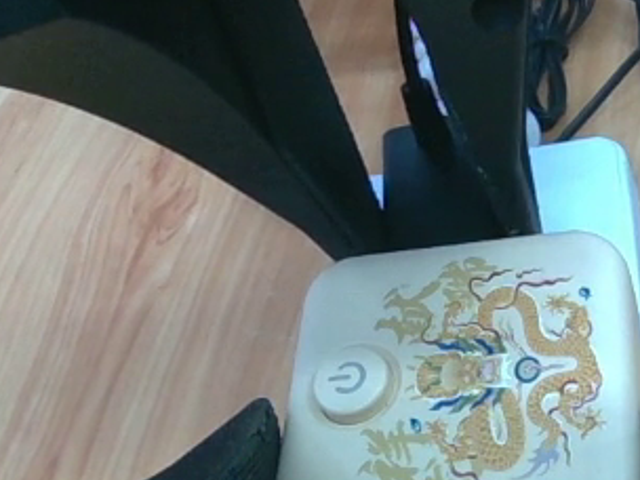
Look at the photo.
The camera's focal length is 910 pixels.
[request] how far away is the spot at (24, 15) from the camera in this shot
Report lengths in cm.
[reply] 10.6 cm
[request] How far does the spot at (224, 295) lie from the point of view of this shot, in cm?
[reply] 29.7 cm
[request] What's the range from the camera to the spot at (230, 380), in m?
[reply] 0.276 m
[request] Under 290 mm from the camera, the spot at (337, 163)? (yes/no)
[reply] yes
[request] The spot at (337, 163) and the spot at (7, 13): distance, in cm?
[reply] 7.5 cm
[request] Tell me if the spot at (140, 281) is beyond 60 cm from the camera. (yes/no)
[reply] no
